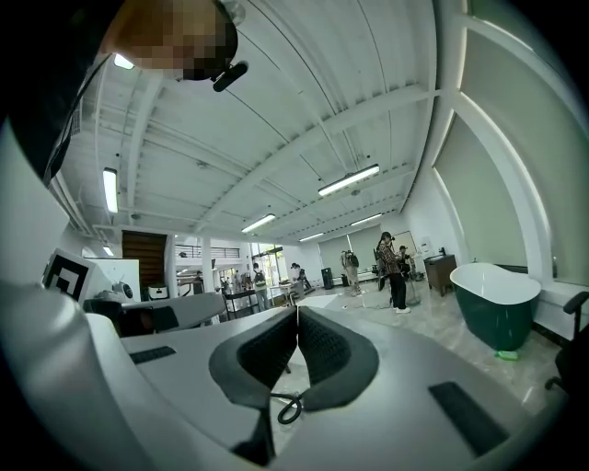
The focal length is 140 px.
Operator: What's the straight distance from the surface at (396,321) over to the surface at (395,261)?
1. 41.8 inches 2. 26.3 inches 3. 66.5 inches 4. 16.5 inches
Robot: 1.
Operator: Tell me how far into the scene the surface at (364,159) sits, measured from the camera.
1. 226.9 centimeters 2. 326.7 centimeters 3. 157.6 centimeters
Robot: 1.
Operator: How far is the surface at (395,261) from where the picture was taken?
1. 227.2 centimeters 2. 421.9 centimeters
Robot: 1.
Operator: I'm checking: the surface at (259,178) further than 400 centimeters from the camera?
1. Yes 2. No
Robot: 2.
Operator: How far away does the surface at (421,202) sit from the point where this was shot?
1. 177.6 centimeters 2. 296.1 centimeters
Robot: 2.
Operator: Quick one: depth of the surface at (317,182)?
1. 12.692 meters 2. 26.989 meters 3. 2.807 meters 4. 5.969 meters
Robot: 3.
